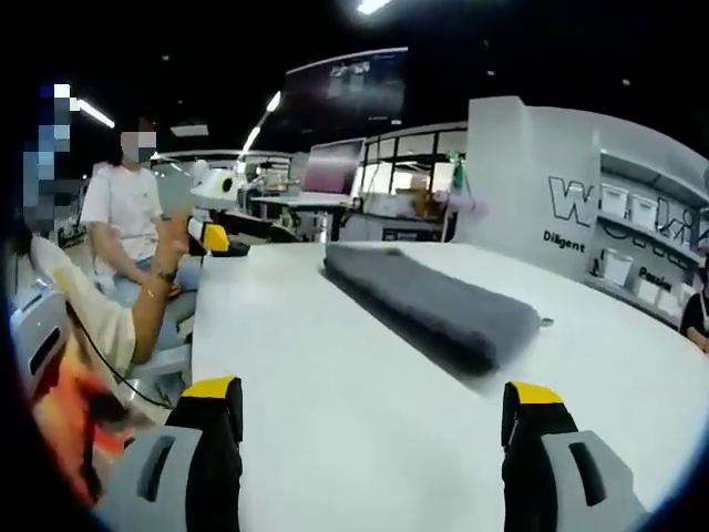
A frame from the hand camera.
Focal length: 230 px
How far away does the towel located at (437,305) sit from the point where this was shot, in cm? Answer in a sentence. In this image, the depth of the towel located at (437,305) is roughly 26.4 cm.
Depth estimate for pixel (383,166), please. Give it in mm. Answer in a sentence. The depth of pixel (383,166) is 4565 mm.
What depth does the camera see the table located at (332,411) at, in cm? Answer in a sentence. The table located at (332,411) sits 14.6 cm from the camera.
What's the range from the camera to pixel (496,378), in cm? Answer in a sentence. The distance from the camera to pixel (496,378) is 19.0 cm.
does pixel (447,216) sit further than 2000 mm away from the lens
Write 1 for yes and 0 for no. 1
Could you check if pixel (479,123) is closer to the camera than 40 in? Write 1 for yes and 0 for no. 0
